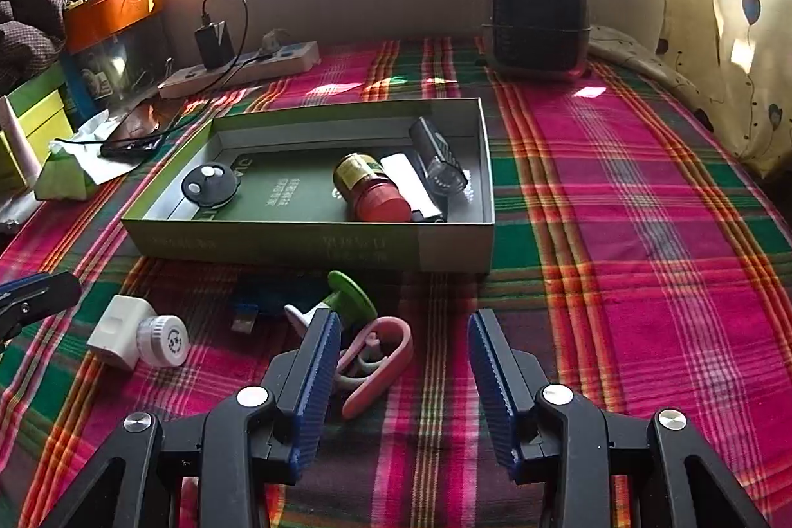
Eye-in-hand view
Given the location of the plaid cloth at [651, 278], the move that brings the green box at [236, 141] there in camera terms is 29.2 centimeters right, 10.5 centimeters down and 15.1 centimeters back.
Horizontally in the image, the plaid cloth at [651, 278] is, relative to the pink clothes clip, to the right.
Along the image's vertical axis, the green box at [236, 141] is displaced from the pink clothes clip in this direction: up.
